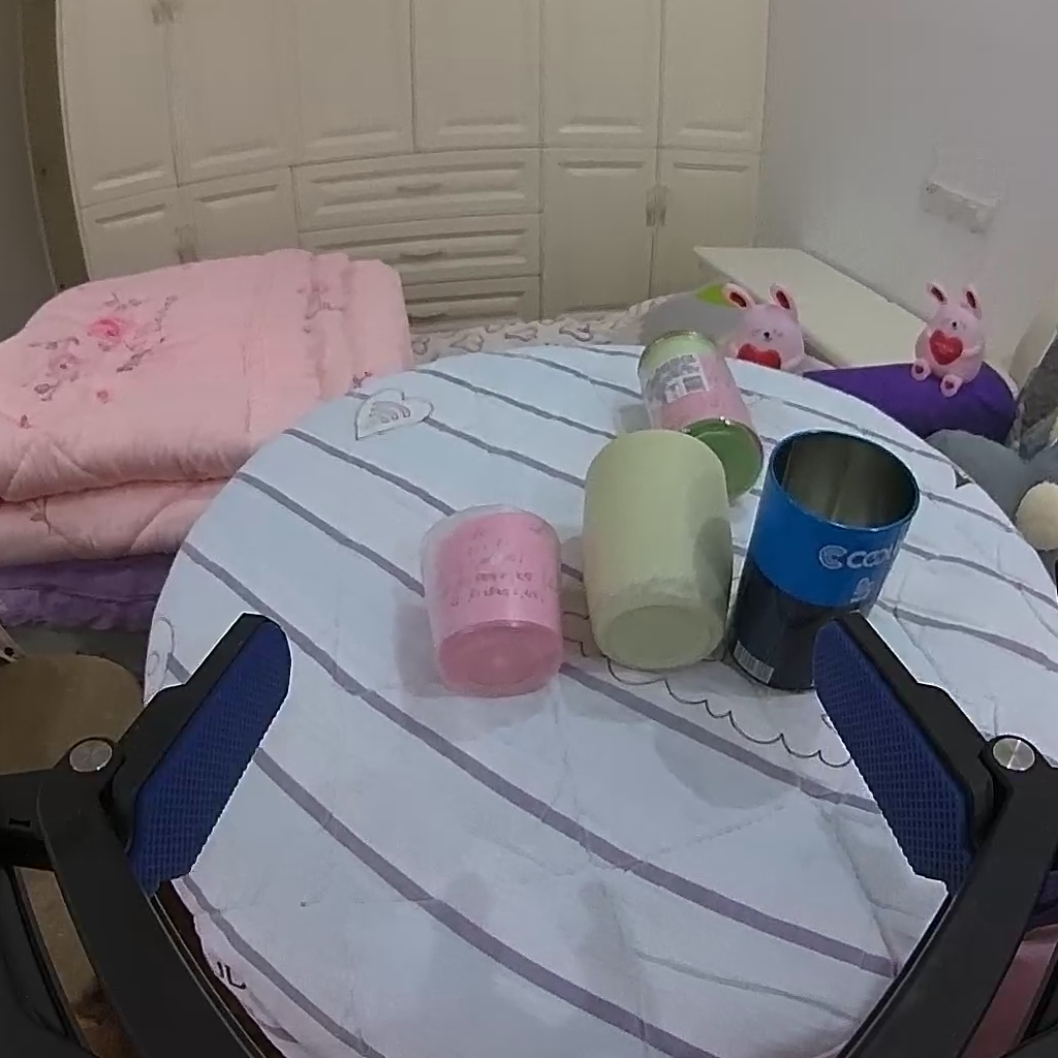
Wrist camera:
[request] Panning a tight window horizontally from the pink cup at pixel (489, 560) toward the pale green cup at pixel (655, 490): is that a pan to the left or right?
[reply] right
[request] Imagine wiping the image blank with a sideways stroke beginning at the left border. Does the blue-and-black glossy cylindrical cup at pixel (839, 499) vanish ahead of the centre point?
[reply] no
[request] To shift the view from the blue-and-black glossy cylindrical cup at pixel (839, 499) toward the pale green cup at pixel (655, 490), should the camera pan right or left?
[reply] left
